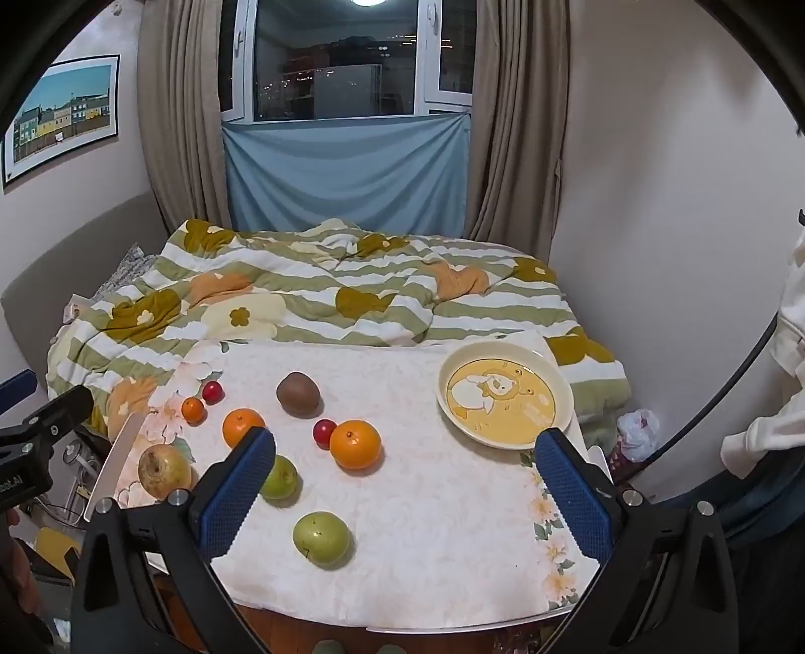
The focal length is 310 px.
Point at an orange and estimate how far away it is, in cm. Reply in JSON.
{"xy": [356, 445], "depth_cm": 32.1}
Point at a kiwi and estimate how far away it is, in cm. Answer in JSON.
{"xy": [297, 391], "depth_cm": 38.5}
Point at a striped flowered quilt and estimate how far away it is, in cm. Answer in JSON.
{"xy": [333, 282], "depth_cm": 95.5}
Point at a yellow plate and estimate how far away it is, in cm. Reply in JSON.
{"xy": [498, 391], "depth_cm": 43.6}
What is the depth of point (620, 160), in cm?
73.5
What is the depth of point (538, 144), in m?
1.122
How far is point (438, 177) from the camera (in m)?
1.440
